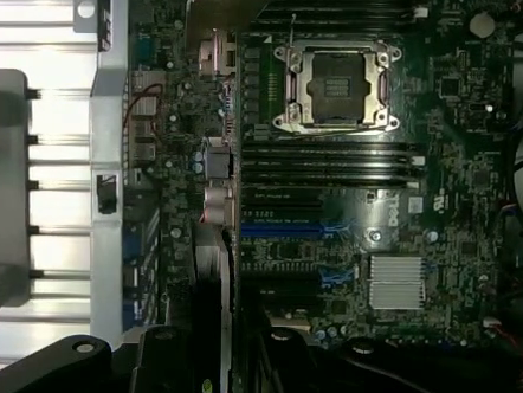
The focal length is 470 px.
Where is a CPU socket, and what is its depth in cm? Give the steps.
Position in the image: (337, 79)
Edge pixels: (286, 87), (388, 87)
Span in pixels = 388 - 286 = 102 px
Real span ~ 8.1 cm
Depth = focal length * real span / span in pixels = 470 * 8.1 / 102 = 37.3 cm
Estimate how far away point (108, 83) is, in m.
0.239
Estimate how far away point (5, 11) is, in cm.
40.1
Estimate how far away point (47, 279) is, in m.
0.414
